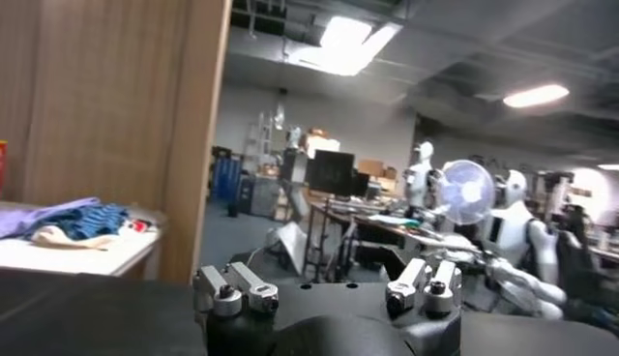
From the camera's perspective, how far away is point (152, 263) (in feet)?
3.741

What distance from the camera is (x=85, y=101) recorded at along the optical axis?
4.137 feet

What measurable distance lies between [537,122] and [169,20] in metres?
7.663

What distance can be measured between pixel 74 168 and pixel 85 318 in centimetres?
104.1

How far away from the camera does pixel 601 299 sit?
252.0 cm

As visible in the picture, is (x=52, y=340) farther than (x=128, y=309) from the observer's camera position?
No

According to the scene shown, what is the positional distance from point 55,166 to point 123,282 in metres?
0.945

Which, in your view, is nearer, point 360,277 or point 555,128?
point 360,277

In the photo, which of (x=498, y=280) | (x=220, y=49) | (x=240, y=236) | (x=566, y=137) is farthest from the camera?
(x=566, y=137)

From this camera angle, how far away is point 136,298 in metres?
0.548

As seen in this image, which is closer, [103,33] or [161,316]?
[161,316]

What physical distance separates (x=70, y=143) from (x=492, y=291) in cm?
237.0

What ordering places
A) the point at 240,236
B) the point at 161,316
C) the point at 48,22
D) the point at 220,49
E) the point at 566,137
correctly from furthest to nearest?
the point at 566,137
the point at 240,236
the point at 48,22
the point at 220,49
the point at 161,316

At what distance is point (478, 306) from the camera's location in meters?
3.106

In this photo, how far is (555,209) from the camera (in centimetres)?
234.8

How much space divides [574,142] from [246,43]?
699.8cm

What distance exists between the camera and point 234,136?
776.1cm

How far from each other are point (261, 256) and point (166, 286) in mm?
3182

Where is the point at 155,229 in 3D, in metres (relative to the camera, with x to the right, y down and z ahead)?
(-0.505, 0.165, 1.032)

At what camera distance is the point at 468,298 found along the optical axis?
3282 mm

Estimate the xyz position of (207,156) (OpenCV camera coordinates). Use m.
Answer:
(-0.331, -0.074, 1.023)

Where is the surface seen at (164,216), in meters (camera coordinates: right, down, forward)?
(-0.534, 0.136, 1.164)

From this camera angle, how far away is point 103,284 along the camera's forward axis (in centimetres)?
57.7
